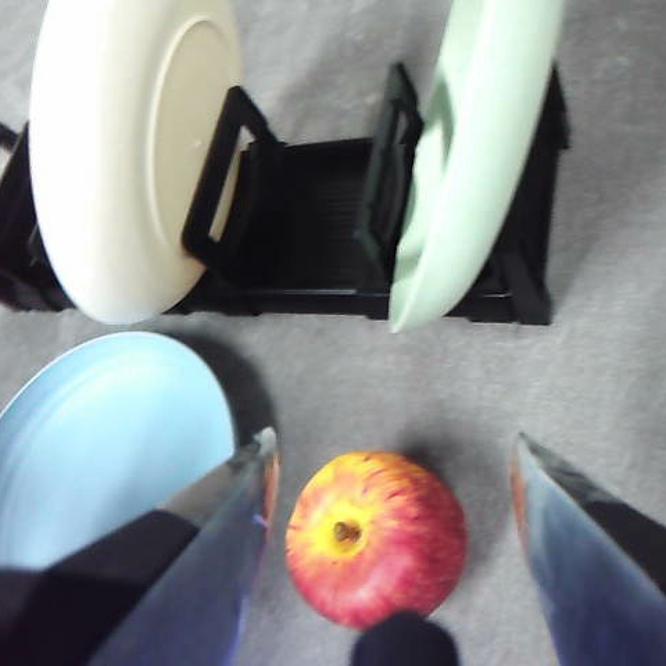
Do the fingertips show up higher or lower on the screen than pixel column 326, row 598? higher
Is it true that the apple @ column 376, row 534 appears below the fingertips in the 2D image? yes
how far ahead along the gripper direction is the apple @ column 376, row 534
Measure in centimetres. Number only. 7.9
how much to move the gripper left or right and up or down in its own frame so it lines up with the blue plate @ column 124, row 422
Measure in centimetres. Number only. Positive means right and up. -16.5, -11.9
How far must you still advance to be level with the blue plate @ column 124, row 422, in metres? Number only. 0.223
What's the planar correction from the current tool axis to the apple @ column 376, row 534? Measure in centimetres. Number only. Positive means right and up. -0.7, -8.7
